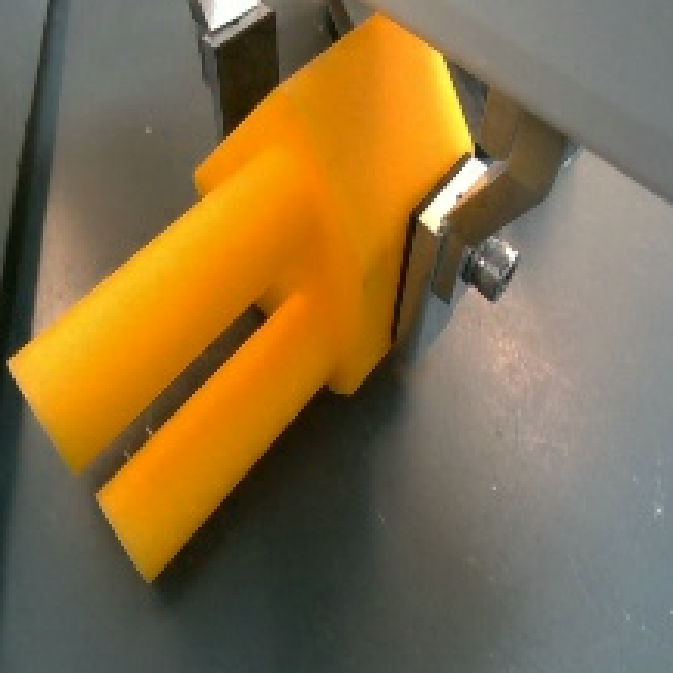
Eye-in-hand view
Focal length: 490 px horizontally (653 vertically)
I'm wondering how far the surface at <624, 637> is from the surface at <156, 299>. (in inches)
Approximately 4.8 inches
Work out whether the surface at <590, 237> or the surface at <159, 345> is the more distant one.
The surface at <590, 237>
From where the camera sits, does the surface at <624, 637> lie nearer than the surface at <1, 302>? Yes or no?
Yes
Estimate the distance from the camera to the surface at <156, 299>. (in inches)
Approximately 3.7 inches
Please estimate how far the surface at <665, 600> lies from the surface at <159, 345>. (in inches)
Approximately 5.0 inches
How far into the scene is the surface at <665, 600>, counting from the camera, in inches?
Approximately 4.9 inches
